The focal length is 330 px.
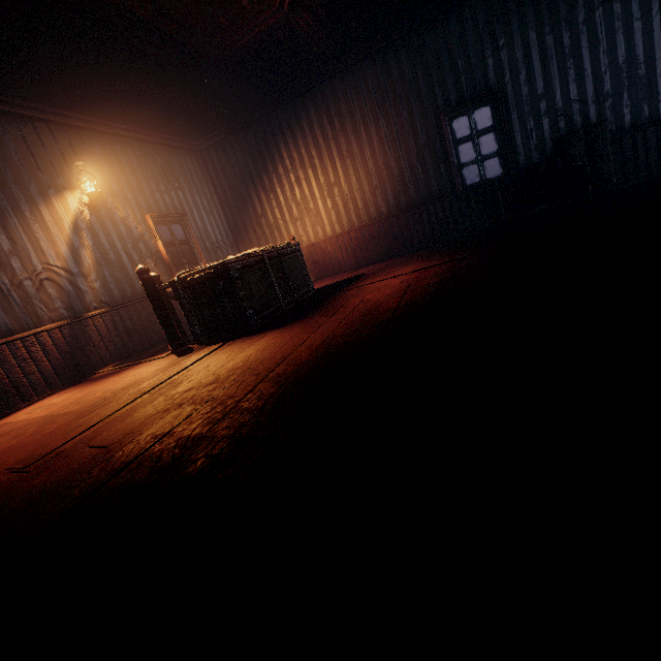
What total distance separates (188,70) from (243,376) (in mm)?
5608

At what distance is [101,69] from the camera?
466 cm

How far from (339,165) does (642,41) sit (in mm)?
5151

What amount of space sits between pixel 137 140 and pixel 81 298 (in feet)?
11.8

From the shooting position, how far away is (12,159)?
15.0 feet

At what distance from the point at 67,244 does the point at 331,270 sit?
16.4 feet

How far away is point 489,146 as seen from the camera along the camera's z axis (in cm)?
1541

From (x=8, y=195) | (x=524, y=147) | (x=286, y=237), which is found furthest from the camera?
(x=286, y=237)

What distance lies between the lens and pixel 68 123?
5.27 metres

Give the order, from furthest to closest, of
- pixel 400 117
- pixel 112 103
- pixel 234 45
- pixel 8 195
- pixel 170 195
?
pixel 170 195 → pixel 400 117 → pixel 112 103 → pixel 234 45 → pixel 8 195

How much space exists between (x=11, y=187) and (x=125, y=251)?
1.60 meters

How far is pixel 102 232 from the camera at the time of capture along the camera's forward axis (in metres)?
5.50

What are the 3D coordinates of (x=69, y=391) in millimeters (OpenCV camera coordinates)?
(-3280, 773, 4156)

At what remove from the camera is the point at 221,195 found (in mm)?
8320

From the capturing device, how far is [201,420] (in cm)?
182

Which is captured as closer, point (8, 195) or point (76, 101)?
point (8, 195)

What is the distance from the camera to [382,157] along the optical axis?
22.4 ft

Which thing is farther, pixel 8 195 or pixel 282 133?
pixel 282 133

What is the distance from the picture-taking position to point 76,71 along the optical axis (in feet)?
14.9

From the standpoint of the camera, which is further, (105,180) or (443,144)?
(443,144)

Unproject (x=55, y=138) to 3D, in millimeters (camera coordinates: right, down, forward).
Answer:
(-4268, -2971, 5125)

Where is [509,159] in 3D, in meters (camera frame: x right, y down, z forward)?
(3.30, -3.14, 6.08)

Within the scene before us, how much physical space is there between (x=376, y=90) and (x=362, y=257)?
3.24 metres
